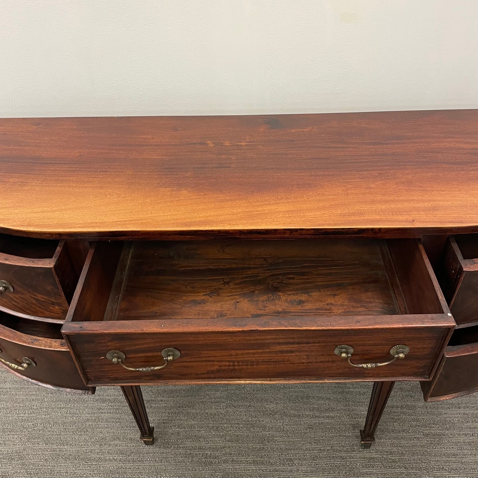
Q: What is the distance between the camera and the brass hardware near (393, 352)? [metres] Just the number.
A: 1.22
Q: how long is the open drawer near (257, 313) actually, not in the image
[metres] Just the number.
A: 0.69
Q: What is the length of the brass hardware near (393, 352) at its widest or tallest, whichever is longer? [metres] Just the number.
A: 0.13
Q: What's the depth of the open drawer near (257, 313) in this frame? [metres] Just the number.
A: 1.36
